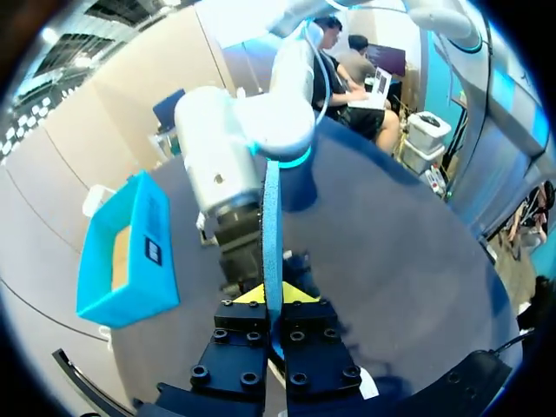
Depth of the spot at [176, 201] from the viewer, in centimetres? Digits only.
52.1

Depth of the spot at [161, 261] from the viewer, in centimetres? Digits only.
33.8

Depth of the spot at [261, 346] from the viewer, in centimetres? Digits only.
6.2

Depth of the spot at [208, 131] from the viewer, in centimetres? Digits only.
20.8

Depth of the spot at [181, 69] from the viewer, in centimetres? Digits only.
127.4

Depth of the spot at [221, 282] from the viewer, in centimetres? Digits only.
33.4

